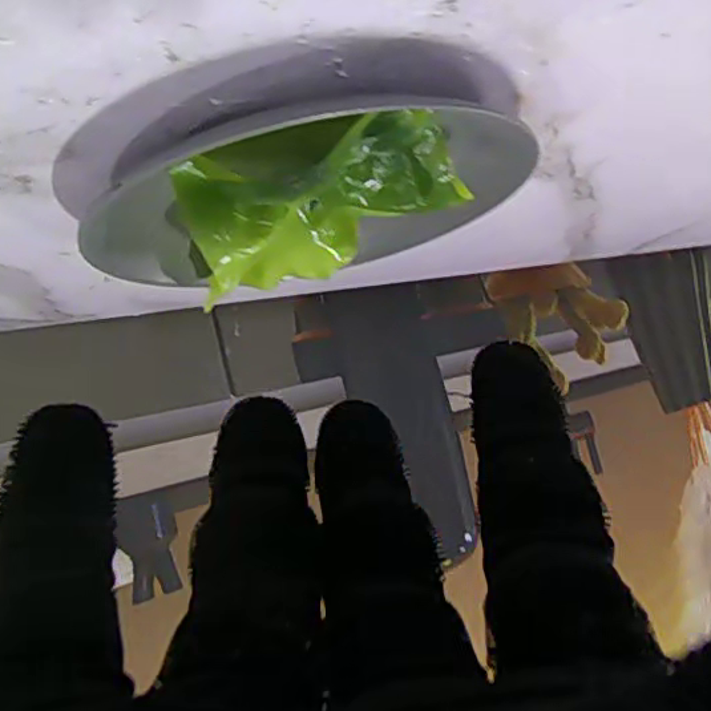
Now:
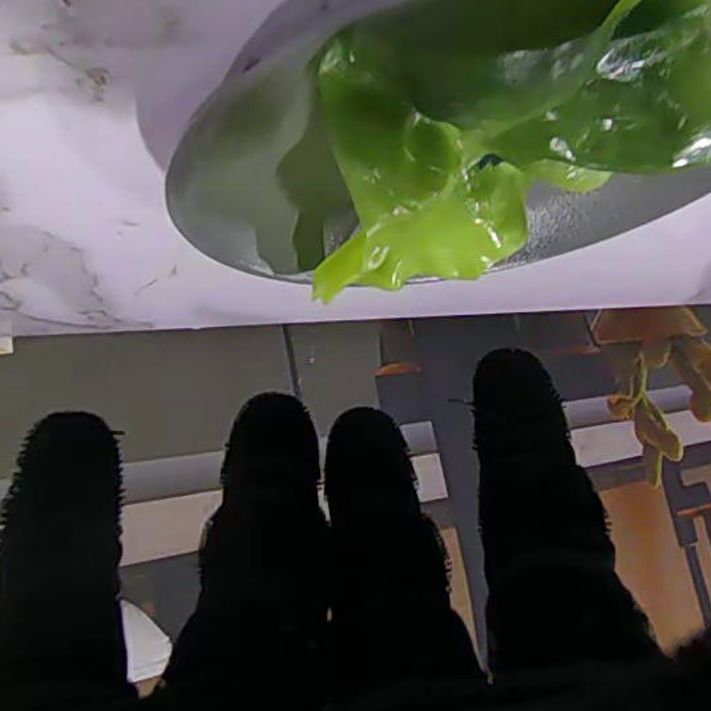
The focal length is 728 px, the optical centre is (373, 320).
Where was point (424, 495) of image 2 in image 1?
hidden
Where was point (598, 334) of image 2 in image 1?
[492, 292]
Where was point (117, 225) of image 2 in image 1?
[55, 255]
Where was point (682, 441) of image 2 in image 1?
[568, 378]
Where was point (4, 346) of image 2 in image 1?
out of view
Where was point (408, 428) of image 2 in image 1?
[324, 382]
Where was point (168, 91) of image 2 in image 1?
[73, 182]
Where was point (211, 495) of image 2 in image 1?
[159, 446]
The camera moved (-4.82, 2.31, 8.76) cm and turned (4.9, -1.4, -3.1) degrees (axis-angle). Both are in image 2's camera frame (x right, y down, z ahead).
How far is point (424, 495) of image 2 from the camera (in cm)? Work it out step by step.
Match in image 1: hidden, so can't triangulate
Depth ≈ 43.1 cm
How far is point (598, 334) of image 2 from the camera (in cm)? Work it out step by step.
Match in image 1: (492, 292)
Lens distortion: small
Without the rotation = (492, 292) rotated by (-4.9, 1.4, 3.1) degrees = (510, 361)
Disparity in x = 510 - 598 = -88 px
Pixels from centre = 510 - 373 = 137 px
Depth = (focal length · move right - pixels from centre · move ahead) / disparity = (728 · (-4.82) - 137 · 8.76) / (-88) = (-3508.96 - 1200.12) / (-88) = -4709.08 / (-88) = 53.5 cm
